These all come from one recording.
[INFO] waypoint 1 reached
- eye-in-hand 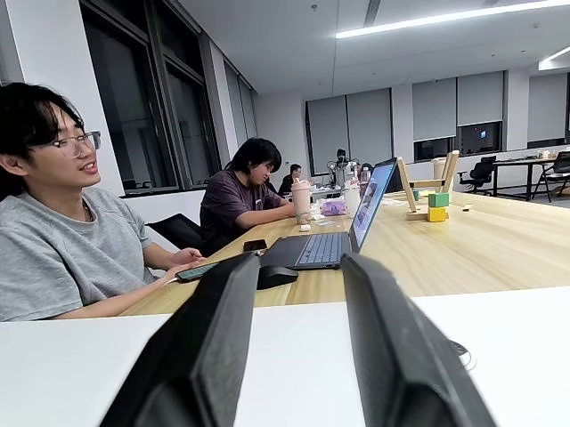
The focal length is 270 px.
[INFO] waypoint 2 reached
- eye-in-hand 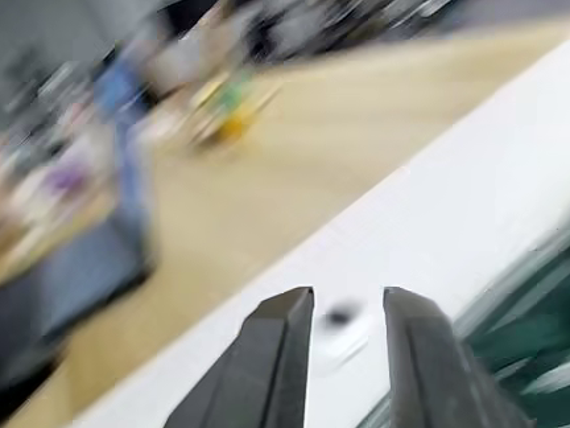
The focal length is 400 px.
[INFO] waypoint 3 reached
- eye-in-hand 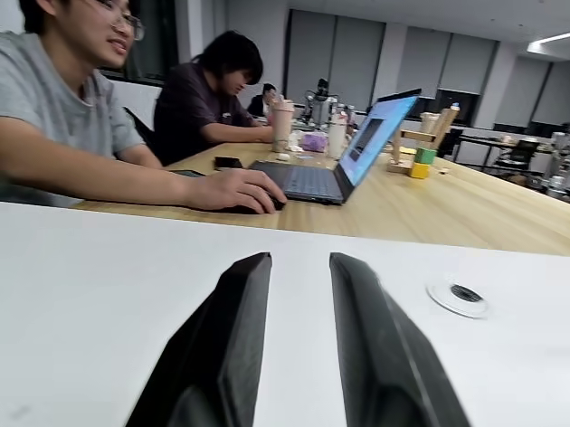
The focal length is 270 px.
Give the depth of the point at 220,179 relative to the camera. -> The depth is 0.412 meters.
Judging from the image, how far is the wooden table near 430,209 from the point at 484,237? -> It's about 0.118 meters.
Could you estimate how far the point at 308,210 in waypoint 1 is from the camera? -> Somewhere near 1.014 meters.
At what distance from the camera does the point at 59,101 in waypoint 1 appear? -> I'd estimate 0.598 meters.
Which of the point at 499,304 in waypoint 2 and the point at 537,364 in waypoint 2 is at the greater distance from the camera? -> The point at 499,304 in waypoint 2, I'd say.
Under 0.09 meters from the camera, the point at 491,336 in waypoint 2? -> no
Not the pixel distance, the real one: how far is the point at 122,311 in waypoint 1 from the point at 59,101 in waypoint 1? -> Close to 0.499 meters.
